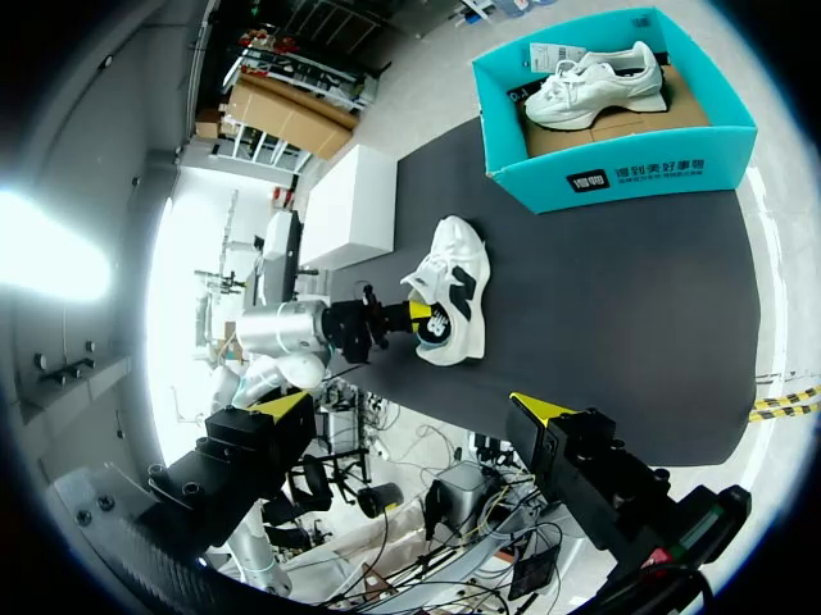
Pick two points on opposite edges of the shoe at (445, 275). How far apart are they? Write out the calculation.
Actual size: about 25.2 cm
Endpoints: (436, 230), (464, 359)
Size in pixels = sqrt((464 - 436)^2 + (359 - 230)^2) = 132 px
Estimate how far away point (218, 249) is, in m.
3.707
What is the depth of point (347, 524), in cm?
228.5
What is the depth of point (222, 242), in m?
3.196
